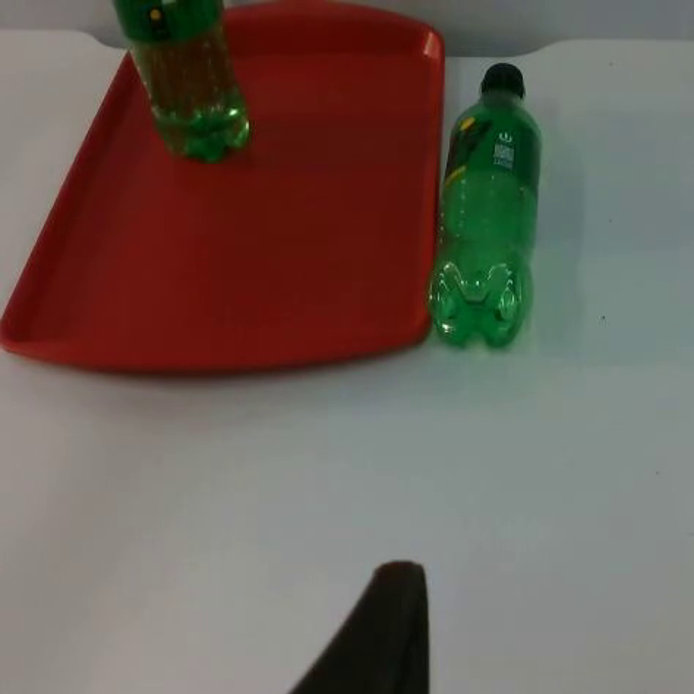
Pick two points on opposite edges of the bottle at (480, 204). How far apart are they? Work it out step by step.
True size: about 5.7 cm
Edges: (442, 202), (537, 208)
Apparent size = sqrt((537 - 442)^2 + (208 - 202)^2) = 95 px
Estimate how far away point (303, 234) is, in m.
0.59
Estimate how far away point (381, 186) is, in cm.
61.5
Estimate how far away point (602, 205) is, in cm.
59.3
